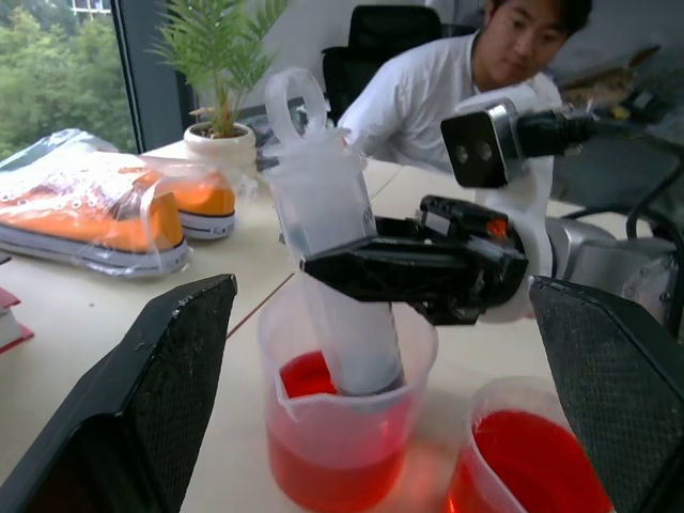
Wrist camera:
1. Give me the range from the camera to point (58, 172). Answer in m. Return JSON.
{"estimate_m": 0.425}
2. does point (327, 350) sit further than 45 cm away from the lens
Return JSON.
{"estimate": false}
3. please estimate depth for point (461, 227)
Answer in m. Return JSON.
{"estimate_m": 0.196}
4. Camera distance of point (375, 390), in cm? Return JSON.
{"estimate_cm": 21.3}
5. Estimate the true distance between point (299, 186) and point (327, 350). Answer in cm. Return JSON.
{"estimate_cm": 8.5}
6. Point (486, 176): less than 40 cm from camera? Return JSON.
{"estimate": true}
